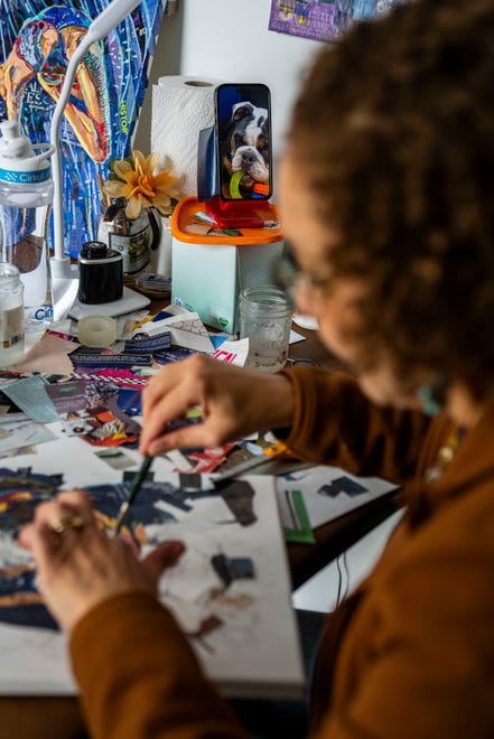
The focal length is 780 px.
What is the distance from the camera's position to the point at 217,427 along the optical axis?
86 cm

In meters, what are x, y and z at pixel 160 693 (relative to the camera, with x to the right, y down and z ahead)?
(-0.06, 0.23, 0.54)

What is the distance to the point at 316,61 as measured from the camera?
531 millimetres

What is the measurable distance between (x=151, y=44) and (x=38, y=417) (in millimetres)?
775

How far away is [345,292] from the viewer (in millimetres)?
557

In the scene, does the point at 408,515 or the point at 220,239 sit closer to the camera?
the point at 408,515

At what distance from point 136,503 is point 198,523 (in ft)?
0.24

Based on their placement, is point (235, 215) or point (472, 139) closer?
point (472, 139)

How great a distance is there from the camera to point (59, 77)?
143cm

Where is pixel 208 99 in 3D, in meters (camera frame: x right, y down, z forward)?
(-0.07, -0.47, 1.34)

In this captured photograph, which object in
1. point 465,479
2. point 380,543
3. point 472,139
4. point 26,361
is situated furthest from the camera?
point 380,543

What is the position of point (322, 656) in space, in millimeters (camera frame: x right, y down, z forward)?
(73, 279, 753)

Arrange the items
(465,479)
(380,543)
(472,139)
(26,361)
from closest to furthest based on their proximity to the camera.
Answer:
(472,139) < (465,479) < (26,361) < (380,543)

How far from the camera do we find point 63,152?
1492 mm

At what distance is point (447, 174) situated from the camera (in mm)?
468

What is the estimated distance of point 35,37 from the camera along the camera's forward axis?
140 centimetres

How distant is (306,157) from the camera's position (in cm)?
52

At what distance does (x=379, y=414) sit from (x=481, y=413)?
0.30 metres

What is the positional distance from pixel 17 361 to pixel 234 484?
1.40 ft

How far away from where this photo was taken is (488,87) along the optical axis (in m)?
0.46

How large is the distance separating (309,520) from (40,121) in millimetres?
996

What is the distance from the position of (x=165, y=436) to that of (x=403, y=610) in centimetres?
40

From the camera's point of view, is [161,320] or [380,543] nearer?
[161,320]
